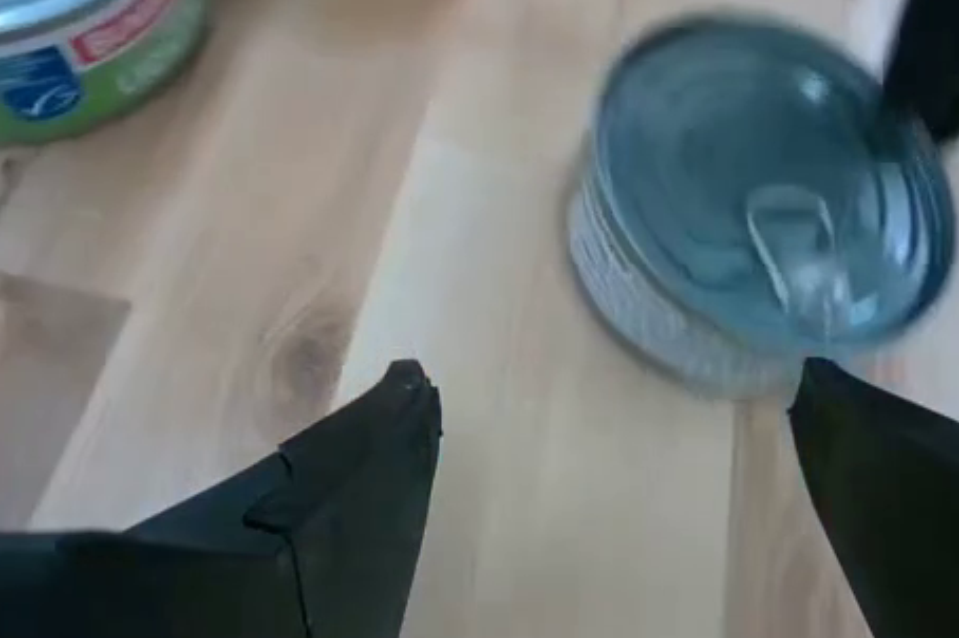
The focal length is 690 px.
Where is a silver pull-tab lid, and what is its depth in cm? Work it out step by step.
Position in the image: (757, 199)
Edge pixels: (637, 44), (900, 327)
Size in the image = √((900 − 637)² + (327 − 44)²) = 386 px
Actual size ≈ 8.2 cm
Depth = focal length × actual size ÷ size in the image = 690 × 8.2 ÷ 386 = 14.7 cm
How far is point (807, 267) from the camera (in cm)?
13.9
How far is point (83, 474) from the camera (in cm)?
12.4
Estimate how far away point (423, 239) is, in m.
0.16
